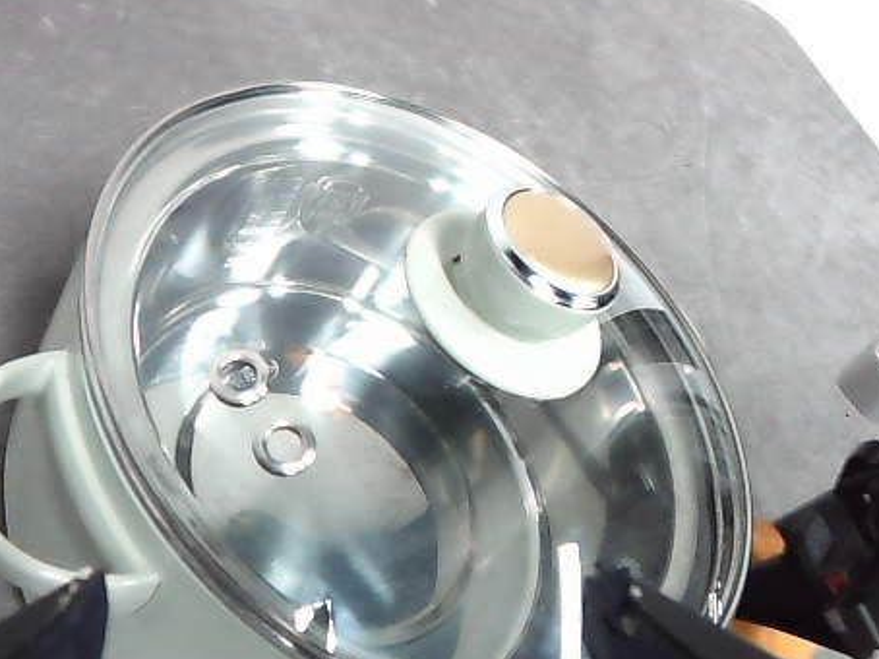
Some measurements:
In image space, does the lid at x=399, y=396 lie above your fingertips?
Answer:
Yes.
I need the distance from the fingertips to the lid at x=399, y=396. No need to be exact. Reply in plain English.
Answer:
The lid at x=399, y=396 sits 0.28 m from the gripper's fingertips.
